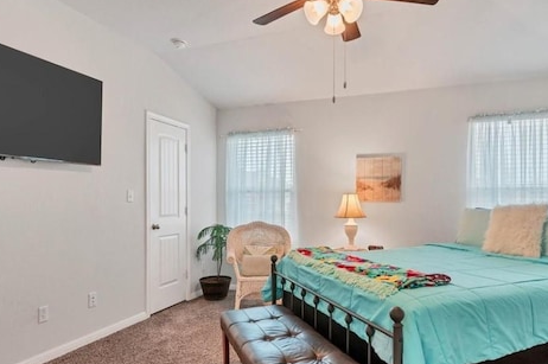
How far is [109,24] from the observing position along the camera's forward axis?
3340 millimetres

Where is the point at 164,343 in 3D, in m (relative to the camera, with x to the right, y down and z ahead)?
(-0.93, 1.37, 3.05)

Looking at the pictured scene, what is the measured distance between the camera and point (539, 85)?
3714 millimetres

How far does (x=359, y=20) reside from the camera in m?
3.33

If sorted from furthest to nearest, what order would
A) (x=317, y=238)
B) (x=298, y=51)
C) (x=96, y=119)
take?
(x=317, y=238) → (x=298, y=51) → (x=96, y=119)

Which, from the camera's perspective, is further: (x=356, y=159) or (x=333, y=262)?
(x=356, y=159)

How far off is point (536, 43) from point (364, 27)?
1.54 metres

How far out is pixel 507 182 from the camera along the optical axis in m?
3.76

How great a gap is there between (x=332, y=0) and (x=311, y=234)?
3.03 m

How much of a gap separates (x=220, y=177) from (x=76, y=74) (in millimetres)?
2327

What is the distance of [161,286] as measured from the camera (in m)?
3.97

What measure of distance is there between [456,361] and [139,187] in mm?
3171

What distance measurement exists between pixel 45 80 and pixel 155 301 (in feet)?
7.68

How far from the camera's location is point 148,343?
3.06m

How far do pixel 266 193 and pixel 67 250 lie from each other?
2412mm

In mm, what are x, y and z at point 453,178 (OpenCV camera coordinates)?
(2011, -36, 4003)

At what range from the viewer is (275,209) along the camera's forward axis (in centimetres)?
471

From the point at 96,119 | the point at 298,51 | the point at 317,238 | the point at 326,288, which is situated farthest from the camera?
the point at 317,238

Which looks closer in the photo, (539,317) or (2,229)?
(539,317)

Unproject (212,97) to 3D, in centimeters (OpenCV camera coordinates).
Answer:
(-79, -109, 483)

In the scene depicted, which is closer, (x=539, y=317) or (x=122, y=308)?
(x=539, y=317)

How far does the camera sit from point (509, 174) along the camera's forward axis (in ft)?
12.3

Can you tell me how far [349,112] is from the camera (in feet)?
14.7
